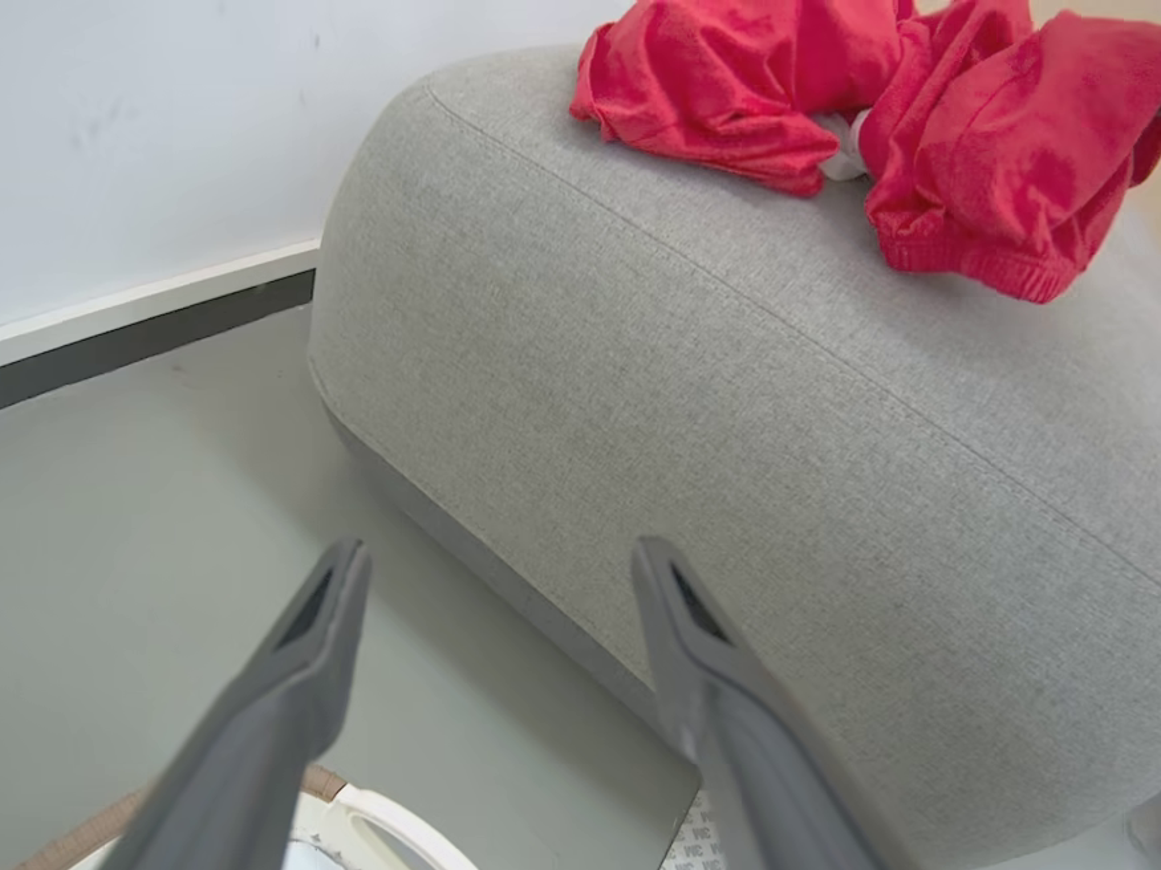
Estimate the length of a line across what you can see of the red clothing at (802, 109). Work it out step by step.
Actual size ≈ 25.5 cm
Endpoints: (580, 69), (1148, 172)
Apparent size = √((1148 − 580)² + (172 − 69)²) = 577 px
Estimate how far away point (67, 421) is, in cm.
53.6
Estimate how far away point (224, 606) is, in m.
0.474
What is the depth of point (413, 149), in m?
0.357
